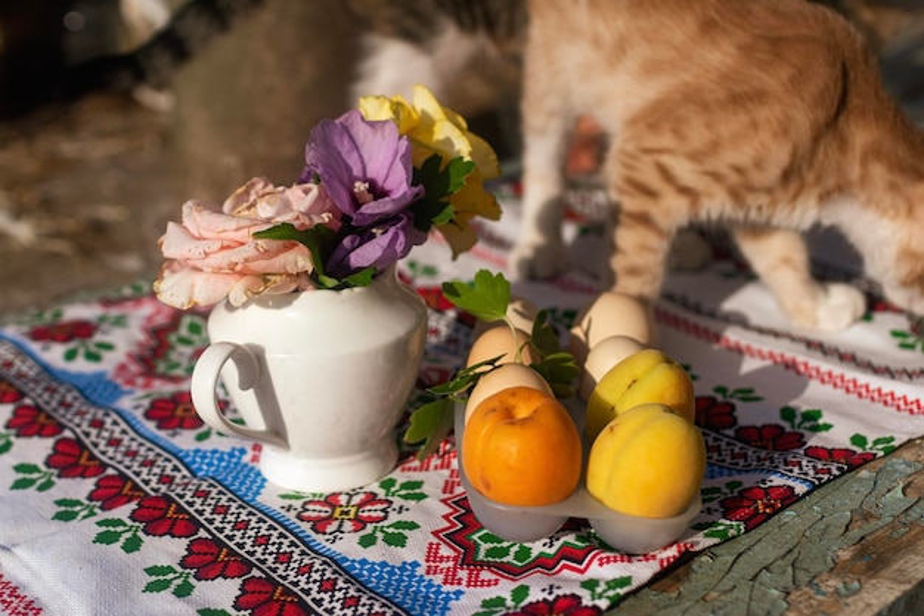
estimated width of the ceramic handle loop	3.2 cm
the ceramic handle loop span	4.7 cm
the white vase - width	10.8 cm
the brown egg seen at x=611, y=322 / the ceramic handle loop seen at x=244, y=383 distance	19.2 cm
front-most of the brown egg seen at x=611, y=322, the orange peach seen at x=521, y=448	the orange peach
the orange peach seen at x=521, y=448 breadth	5.0 cm
